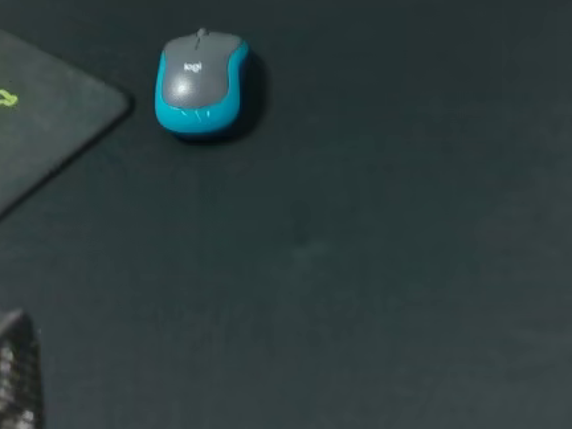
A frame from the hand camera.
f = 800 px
the mouse near (200, 82) left or right of hand = left
TCP advance needed to reach the mouse near (200, 82) (cm) = 38.0
